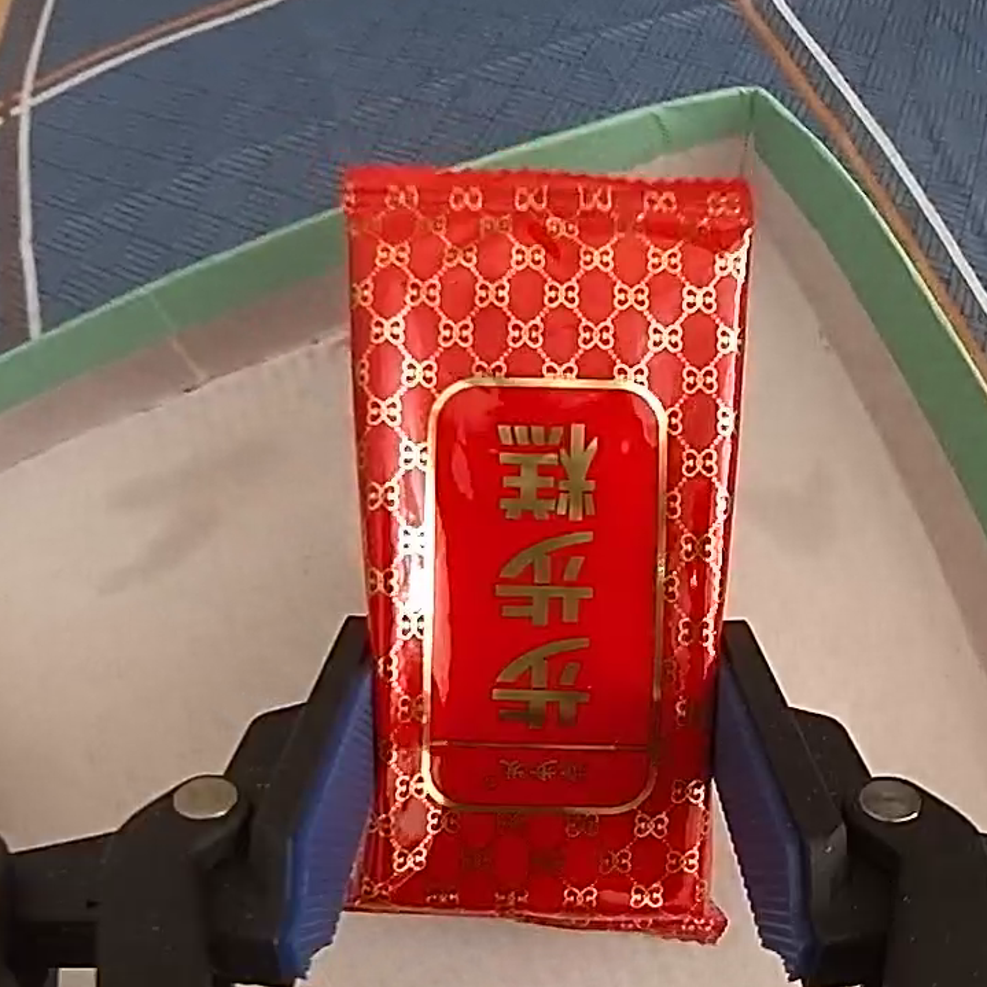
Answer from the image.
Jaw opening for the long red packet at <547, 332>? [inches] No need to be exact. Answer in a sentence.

The long red packet at <547, 332> is approximately 2 in in width.

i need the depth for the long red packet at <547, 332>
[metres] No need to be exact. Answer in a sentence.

The long red packet at <547, 332> has a depth from the camera of 0.10 m.

